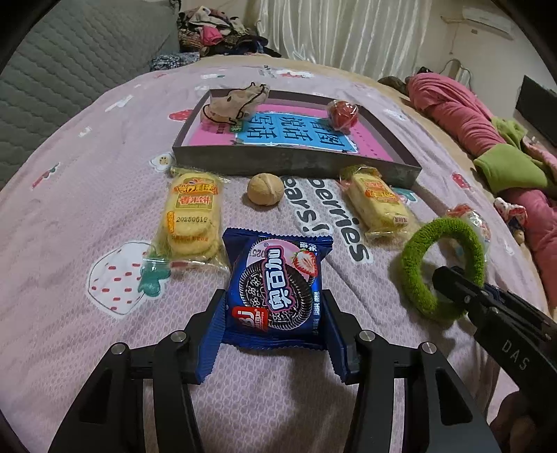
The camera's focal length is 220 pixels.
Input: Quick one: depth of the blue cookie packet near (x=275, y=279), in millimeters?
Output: The camera is 114 millimeters from the blue cookie packet near (x=275, y=279).
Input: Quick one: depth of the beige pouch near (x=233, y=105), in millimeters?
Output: The camera is 239 millimeters from the beige pouch near (x=233, y=105).
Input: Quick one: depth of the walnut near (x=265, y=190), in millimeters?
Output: The camera is 179 millimeters from the walnut near (x=265, y=190).
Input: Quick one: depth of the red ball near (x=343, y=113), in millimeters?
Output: The camera is 281 millimeters from the red ball near (x=343, y=113).
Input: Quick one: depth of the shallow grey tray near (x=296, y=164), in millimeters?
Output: The camera is 215 millimeters from the shallow grey tray near (x=296, y=164).
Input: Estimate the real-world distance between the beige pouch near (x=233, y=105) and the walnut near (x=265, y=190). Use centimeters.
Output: About 15.4 centimeters.
